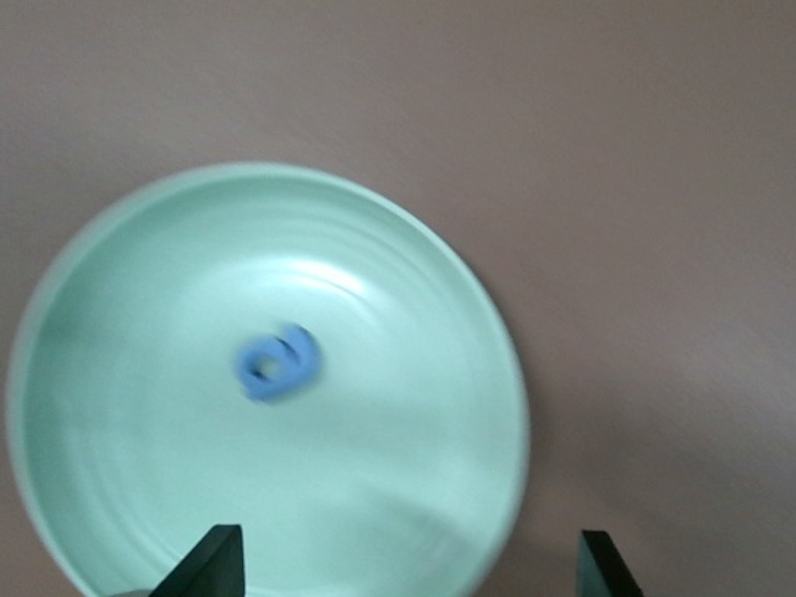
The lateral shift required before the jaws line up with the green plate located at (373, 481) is 0.8 inches to the left.
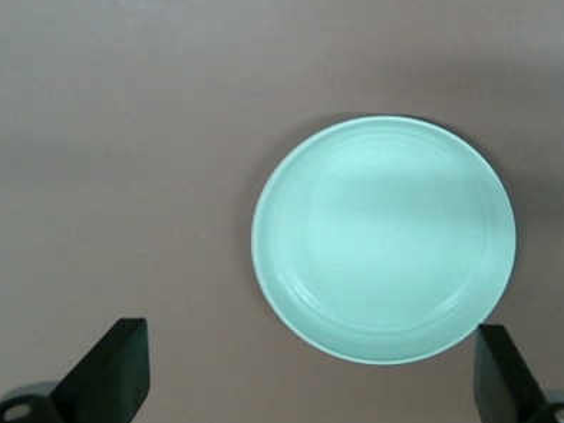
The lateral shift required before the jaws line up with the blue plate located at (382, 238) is 1.5 inches to the right.
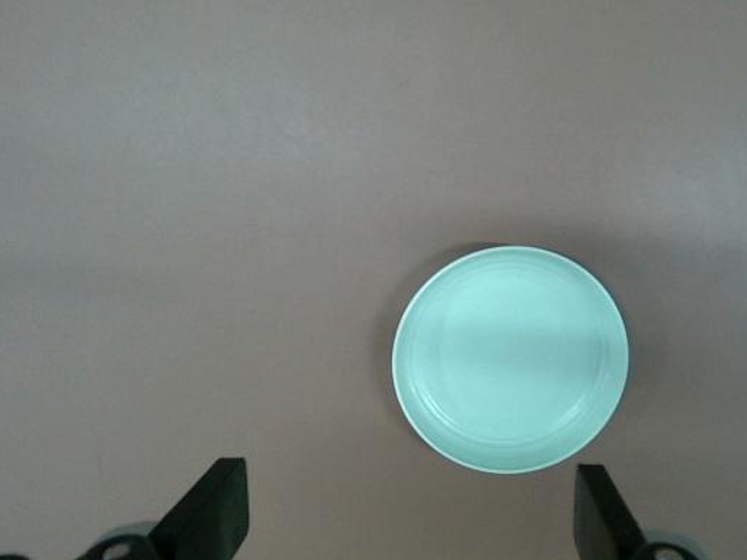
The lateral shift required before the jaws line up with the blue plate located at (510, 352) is 2.6 inches to the right.
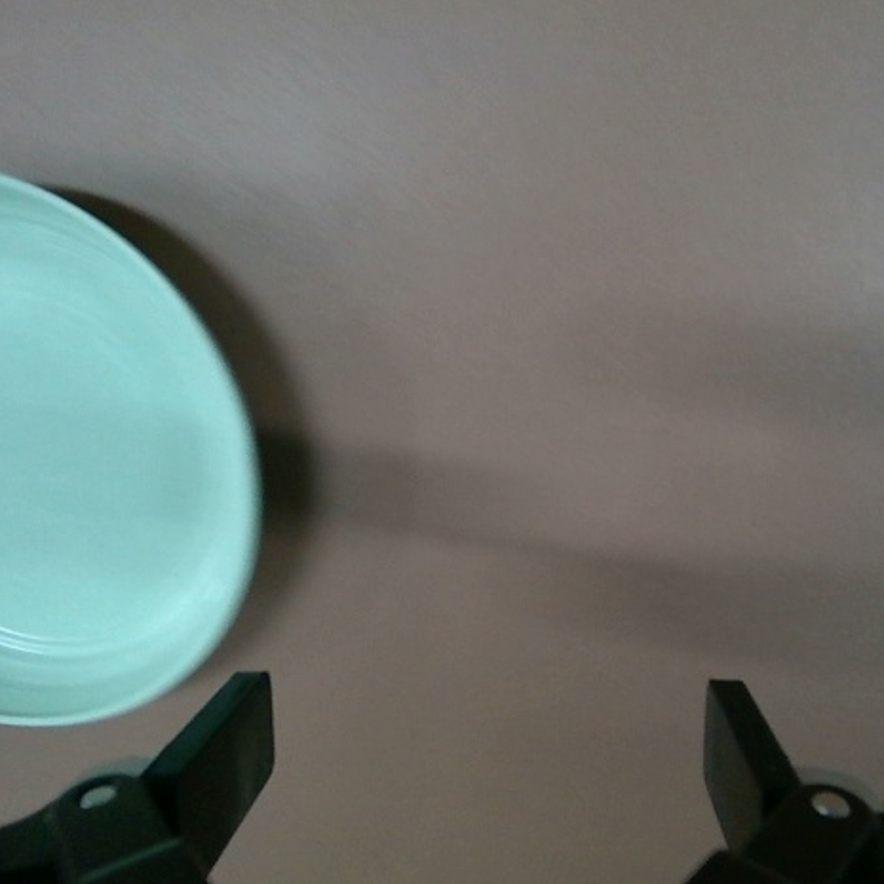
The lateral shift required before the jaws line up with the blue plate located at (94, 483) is 6.1 inches to the left.
